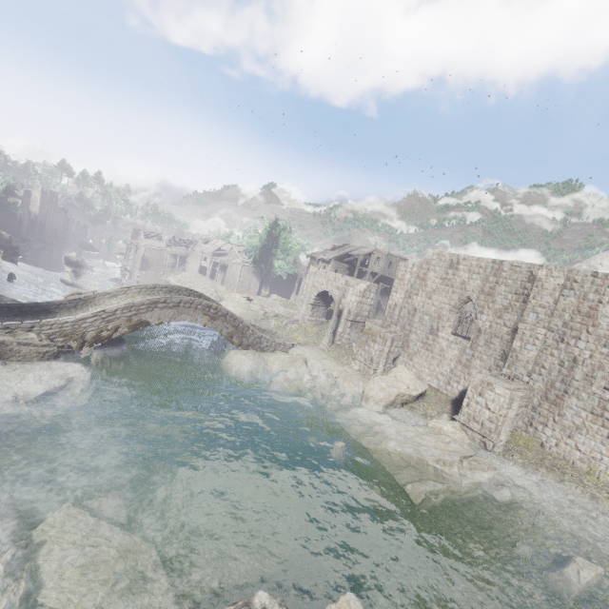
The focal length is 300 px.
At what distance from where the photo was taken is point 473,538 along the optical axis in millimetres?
11219

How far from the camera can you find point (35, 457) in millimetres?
10617

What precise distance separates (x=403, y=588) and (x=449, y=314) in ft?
54.7

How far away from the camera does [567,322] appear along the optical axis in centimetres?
1659

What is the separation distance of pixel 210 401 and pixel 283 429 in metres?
4.68

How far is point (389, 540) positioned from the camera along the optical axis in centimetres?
1078

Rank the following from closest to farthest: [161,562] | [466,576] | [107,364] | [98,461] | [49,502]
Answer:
[161,562] → [49,502] → [466,576] → [98,461] → [107,364]

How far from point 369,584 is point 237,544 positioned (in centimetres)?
419

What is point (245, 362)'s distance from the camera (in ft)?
72.3

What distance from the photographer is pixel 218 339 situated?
1020 inches

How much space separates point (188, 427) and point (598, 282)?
72.7 feet

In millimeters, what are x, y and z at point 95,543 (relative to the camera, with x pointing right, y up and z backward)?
(-5621, -6441, -8195)

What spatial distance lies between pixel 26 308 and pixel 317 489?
1937cm

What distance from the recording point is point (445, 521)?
11.9 meters

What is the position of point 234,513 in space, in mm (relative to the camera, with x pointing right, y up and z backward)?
(-2467, -7368, -10742)

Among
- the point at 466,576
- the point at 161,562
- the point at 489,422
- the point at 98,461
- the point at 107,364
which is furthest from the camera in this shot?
the point at 107,364

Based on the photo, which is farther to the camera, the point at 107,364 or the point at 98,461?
the point at 107,364

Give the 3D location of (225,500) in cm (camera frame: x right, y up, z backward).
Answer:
(-291, -720, -1116)

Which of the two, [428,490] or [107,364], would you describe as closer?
[428,490]

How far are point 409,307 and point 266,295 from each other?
32766 mm

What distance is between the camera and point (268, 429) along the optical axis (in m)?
16.1

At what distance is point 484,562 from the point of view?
10.4 meters

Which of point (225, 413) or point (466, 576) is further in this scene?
point (225, 413)
